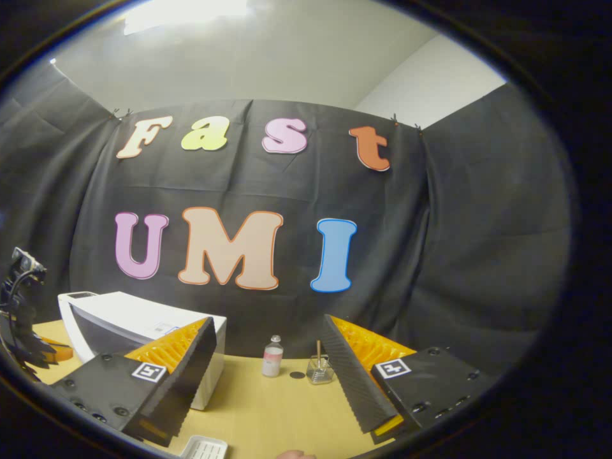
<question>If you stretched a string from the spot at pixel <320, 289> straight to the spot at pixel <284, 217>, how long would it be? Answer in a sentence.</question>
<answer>The actual distance between the spot at pixel <320, 289> and the spot at pixel <284, 217> is close to 12.8 in.</answer>
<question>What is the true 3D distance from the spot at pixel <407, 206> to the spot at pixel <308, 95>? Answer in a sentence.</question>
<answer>The direct distance between the spot at pixel <407, 206> and the spot at pixel <308, 95> works out to 66.3 in.</answer>
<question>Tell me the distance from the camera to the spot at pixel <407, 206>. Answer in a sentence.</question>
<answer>In camera coordinates, the spot at pixel <407, 206> has a depth of 32.7 in.</answer>
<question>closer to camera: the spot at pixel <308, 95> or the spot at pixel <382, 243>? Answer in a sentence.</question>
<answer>Of the spot at pixel <308, 95> and the spot at pixel <382, 243>, nearest the camera position is the spot at pixel <382, 243>.</answer>
